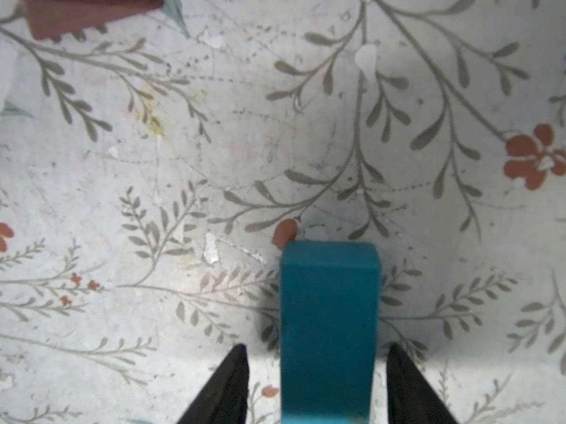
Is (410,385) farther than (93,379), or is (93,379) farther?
(93,379)

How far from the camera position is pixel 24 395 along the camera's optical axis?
133mm

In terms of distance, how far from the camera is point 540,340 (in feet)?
0.301

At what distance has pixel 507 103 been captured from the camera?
0.074 m

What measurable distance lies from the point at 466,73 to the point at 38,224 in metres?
0.145

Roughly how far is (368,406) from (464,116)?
88mm

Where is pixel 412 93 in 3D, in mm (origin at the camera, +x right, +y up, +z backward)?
(38, 32, -78)

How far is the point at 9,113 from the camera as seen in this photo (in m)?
0.100

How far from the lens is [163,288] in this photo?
0.109m

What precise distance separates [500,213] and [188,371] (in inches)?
4.84

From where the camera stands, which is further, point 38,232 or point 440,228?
point 38,232

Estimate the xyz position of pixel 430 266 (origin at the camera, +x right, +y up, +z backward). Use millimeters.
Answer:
(49, -17, -91)

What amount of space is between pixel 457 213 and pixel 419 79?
0.041 meters

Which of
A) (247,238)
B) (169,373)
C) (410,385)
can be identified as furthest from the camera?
(169,373)

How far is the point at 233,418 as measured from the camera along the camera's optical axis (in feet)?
0.242

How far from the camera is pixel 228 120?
0.089m

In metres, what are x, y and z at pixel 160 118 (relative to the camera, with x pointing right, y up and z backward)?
(-0.037, 0.027, -0.092)

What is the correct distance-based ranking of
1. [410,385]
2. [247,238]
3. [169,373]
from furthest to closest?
[169,373] > [247,238] > [410,385]

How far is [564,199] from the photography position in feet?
0.257

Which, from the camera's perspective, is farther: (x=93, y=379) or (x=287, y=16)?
(x=93, y=379)

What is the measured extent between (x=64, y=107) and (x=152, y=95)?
0.094 feet

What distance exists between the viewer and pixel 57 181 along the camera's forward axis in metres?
0.104

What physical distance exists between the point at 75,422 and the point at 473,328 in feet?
0.528
